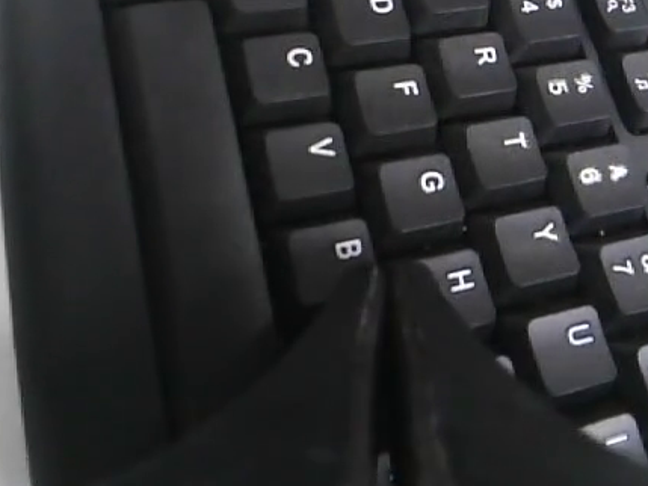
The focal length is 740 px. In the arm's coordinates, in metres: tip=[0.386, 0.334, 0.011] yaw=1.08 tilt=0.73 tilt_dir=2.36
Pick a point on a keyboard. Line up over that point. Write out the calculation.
Keyboard: pixel (308, 52)
Going straight down, the gripper lands at: (376, 360)
Gap right in the image ≈ -0.013 m
Gap up in the image ≈ 0.056 m
Image right, in the arm's axes = (cos(yaw), sin(yaw)) = (cos(1.08), sin(1.08)) = (0.471, 0.882)
Image up, in the arm's axes = (-sin(yaw), cos(yaw)) = (-0.882, 0.471)
Move = gap right × image right + gap up × image up = -0.013 × (0.471, 0.882) + 0.056 × (-0.882, 0.471) = (-0.056, 0.015) m
Goal = tip + move = (0.386, 0.334) + (-0.056, 0.015) = (0.330, 0.349) m
Length of the move = √((-0.056)² + 0.015²) = 0.058 m
Lined up before moving (within 0.02 m)? 0.058 ≥ 0.02, so no
